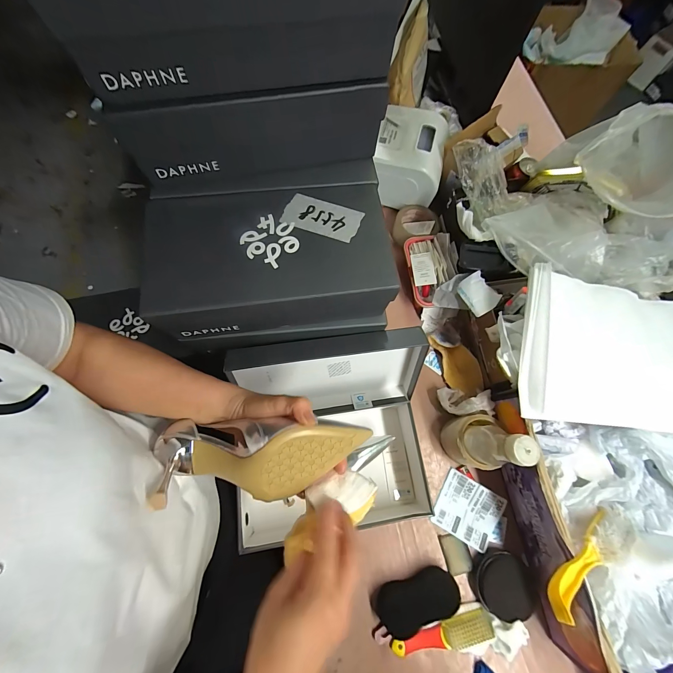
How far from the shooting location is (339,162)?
42.1 centimetres

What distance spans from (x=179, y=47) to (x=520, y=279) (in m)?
0.593

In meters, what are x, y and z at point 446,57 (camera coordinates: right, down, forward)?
(0.278, -0.708, 0.762)

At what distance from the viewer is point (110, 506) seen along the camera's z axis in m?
0.228

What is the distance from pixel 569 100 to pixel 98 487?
2.108 meters

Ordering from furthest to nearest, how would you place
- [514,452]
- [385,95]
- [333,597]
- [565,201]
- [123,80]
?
[565,201]
[514,452]
[385,95]
[123,80]
[333,597]

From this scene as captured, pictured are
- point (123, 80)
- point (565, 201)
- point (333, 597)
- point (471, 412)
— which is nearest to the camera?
point (333, 597)

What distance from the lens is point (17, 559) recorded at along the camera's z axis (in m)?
0.170

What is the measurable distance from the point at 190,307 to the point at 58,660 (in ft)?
0.891

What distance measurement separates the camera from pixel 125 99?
0.294 meters

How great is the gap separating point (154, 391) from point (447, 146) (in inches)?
27.02

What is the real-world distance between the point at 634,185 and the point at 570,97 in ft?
4.267

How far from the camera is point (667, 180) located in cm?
51.4

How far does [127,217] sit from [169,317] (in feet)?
4.617

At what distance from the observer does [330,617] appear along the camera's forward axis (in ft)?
0.739

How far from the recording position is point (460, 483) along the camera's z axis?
0.550m

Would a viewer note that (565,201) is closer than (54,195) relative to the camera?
Yes

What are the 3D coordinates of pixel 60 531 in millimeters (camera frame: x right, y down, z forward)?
(-176, 125, 192)

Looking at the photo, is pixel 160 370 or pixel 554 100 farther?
pixel 554 100

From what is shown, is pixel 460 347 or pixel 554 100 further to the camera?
pixel 554 100

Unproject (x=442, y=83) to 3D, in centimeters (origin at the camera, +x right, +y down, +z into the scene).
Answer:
(29.5, -70.3, 83.5)

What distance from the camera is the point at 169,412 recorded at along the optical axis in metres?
0.345

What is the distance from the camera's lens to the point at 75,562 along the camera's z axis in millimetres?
195
